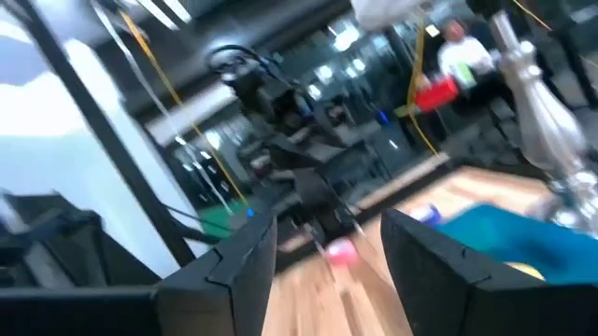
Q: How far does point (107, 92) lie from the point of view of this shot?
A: ~2878 millimeters
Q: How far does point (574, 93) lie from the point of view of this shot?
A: ~3087 millimeters
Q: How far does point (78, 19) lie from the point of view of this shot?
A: ~2539 millimeters
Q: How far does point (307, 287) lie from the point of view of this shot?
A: ~626 millimeters
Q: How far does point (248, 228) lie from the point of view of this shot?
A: ~89 millimeters
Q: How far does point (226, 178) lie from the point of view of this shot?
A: ~3313 millimeters
